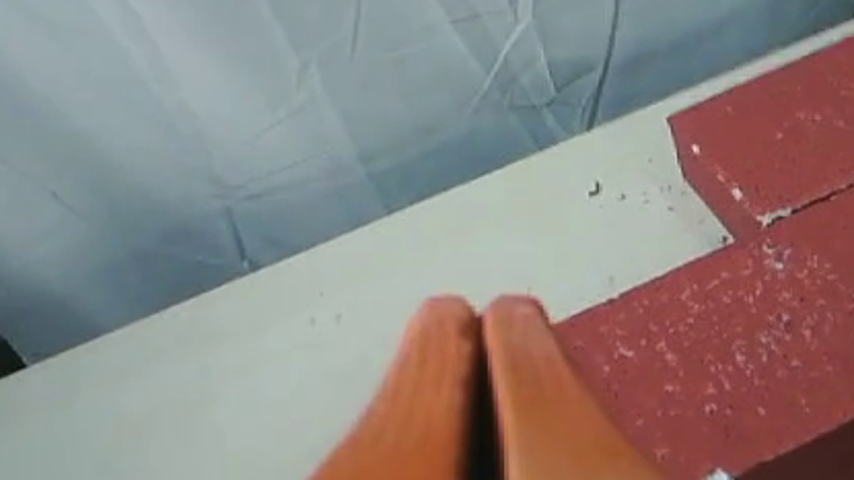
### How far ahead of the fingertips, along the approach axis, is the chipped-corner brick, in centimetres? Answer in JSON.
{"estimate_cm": 28.7}

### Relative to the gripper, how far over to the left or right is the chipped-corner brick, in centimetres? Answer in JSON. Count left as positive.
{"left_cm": -13.8}

